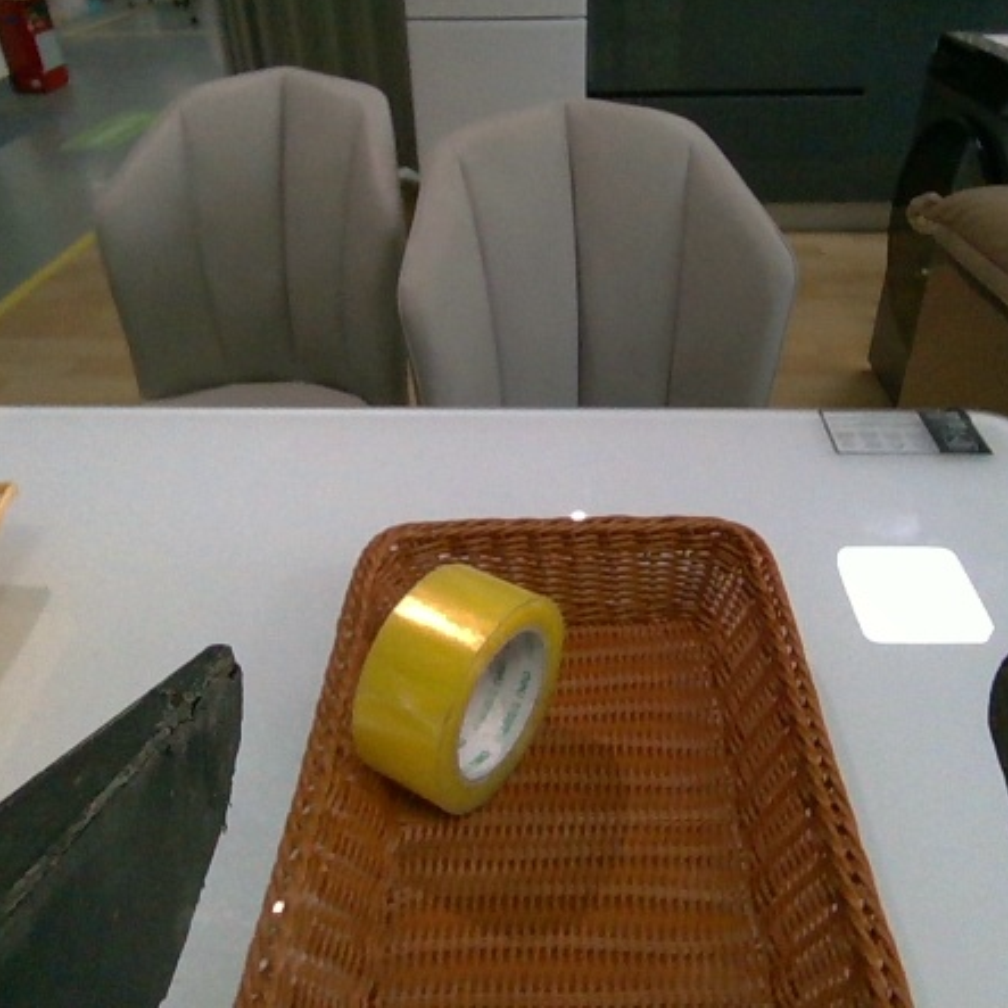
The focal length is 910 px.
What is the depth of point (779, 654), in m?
0.472
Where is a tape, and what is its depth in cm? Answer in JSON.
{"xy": [463, 661], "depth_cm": 41.8}
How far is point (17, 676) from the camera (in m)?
0.565
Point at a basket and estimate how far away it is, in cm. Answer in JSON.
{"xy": [665, 854], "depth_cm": 44.3}
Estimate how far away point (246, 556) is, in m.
0.668
